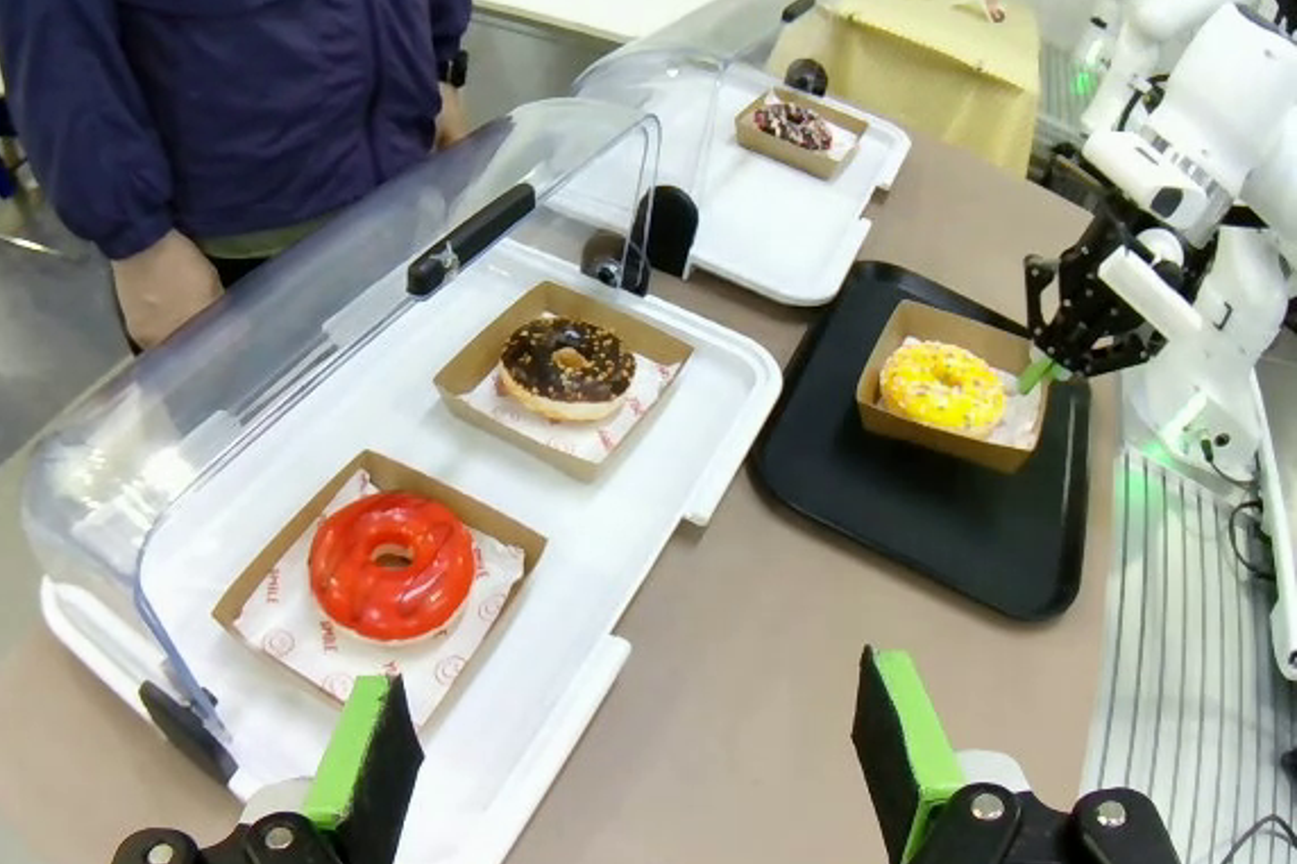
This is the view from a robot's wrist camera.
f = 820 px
### How far away does the black tray at (996, 536) sit from the point where this was shot?
537 millimetres

### How far away does the chocolate-iced donut at (568, 370) sit from the point where this was shot?
559 millimetres

### How far away does the red-iced donut at (393, 558) sit from the point where this was shot?
445 millimetres

### How far away does the square brown cardboard holder at (917, 320) sit from the point where this was shot?
634 millimetres

